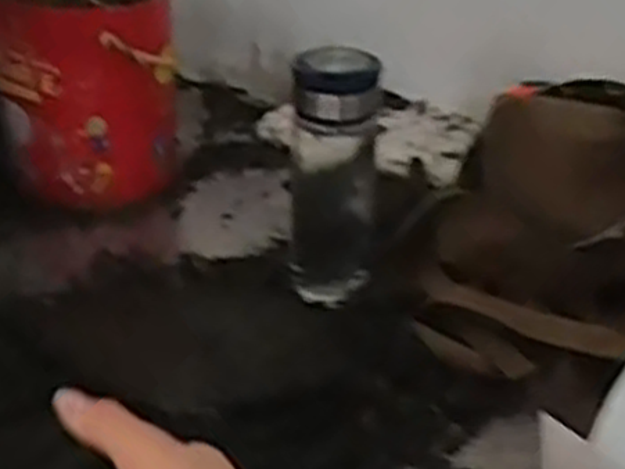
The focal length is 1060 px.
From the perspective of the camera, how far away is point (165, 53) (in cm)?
94.1

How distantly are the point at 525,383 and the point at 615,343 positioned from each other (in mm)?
73

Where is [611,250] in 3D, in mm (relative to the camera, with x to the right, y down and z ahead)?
(225, 12, 798)

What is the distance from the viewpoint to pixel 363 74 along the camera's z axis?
0.759 meters

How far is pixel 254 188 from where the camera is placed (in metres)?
1.008

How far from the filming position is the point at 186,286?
79.9cm

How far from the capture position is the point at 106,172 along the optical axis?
0.937 meters

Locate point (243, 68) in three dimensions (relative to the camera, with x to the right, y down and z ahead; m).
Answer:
(-0.076, -0.182, 1.172)

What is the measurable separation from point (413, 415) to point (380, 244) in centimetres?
17.6

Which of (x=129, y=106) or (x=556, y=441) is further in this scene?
(x=129, y=106)

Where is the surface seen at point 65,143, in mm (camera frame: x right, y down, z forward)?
(-215, -79, 927)

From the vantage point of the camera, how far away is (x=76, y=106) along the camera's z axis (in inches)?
35.77

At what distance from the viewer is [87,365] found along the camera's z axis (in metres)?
0.702

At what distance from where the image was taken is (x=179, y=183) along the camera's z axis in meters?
0.996

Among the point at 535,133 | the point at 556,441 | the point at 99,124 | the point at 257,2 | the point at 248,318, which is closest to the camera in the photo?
the point at 556,441

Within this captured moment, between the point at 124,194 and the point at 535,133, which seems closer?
the point at 535,133

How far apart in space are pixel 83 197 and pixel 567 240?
1.396 ft

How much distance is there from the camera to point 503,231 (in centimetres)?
81.8

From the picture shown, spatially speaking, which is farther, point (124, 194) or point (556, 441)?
point (124, 194)

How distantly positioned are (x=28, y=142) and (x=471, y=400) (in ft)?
1.509

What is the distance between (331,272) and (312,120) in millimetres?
147

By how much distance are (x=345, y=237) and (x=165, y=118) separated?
22.3 cm

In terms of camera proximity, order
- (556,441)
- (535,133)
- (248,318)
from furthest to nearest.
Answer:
(535,133) > (248,318) > (556,441)
